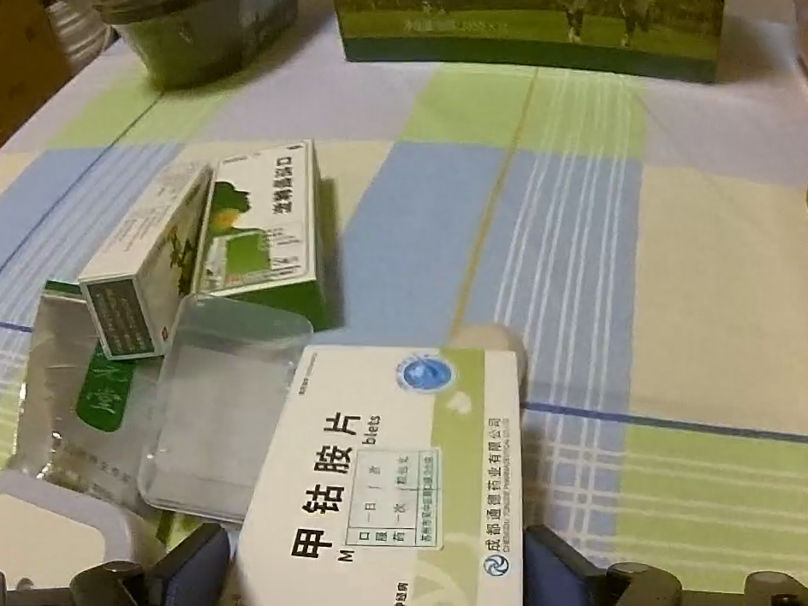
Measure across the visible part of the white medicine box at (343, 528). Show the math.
Physical size ~ 6.2 cm
Endpoints: (243, 527), (521, 530)
Size in pixels = sqrt((521 - 243)**2 + (530 - 527)**2) = 278 px
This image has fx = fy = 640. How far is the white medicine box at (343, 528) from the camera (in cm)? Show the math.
Distance = focal length * physical size / size in pixels = 640 * 6.2 / 278 = 14.3 cm
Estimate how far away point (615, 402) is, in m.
0.241
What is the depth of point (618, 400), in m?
0.241
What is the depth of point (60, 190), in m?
0.403
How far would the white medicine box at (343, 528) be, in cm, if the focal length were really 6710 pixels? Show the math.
Distance = focal length * physical size / size in pixels = 6710 * 6.2 / 278 = 149.6 cm
